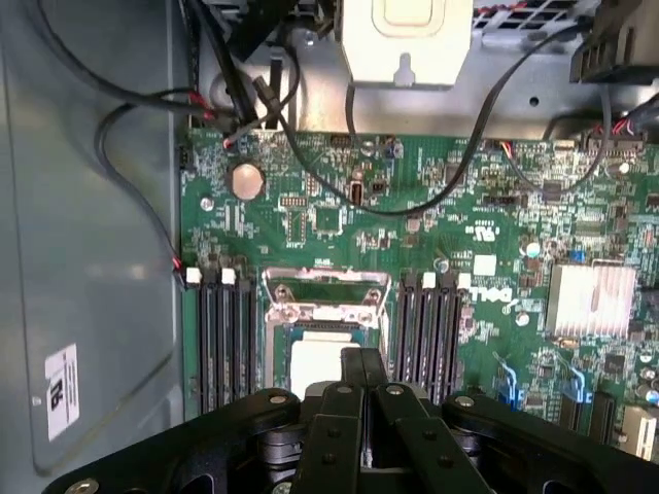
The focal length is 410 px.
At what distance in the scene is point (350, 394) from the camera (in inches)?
4.29

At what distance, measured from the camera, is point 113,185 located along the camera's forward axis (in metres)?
0.174

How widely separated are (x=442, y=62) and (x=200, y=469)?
0.497 ft

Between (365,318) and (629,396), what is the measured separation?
7.04 inches

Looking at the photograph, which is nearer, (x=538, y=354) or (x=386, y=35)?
(x=386, y=35)

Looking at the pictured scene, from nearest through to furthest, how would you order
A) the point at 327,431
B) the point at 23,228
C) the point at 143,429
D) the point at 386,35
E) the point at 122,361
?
the point at 327,431, the point at 23,228, the point at 386,35, the point at 122,361, the point at 143,429

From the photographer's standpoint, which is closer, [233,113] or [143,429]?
[143,429]

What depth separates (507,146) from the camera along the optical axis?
217mm

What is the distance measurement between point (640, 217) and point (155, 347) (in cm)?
29.3

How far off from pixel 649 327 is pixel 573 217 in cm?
8.7

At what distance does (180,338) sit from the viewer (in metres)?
0.255

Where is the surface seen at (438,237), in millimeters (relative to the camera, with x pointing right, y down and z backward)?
(66, -9, -244)

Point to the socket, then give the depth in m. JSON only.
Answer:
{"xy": [327, 279], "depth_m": 0.249}

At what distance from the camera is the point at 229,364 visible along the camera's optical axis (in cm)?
25.7

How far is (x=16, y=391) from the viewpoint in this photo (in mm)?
125

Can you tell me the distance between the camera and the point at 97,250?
165 millimetres

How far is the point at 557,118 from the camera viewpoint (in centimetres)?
24.6

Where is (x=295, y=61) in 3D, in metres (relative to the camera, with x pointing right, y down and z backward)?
(-0.020, -0.114, -0.241)
